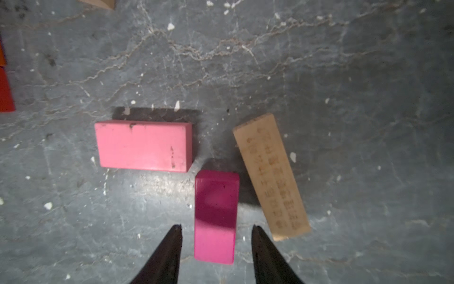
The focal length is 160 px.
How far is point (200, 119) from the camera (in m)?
0.109
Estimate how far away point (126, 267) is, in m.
0.143
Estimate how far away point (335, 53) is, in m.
0.093
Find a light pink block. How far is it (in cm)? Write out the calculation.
Pixel: (139, 145)
Endpoints: (142, 169), (144, 121)
Span in pixels = sqrt((144 - 142)**2 + (169 - 121)**2) = 48 px
Actual span ~ 2.9 cm
Depth = focal length * actual span / span in pixels = 160 * 2.9 / 48 = 9.7 cm
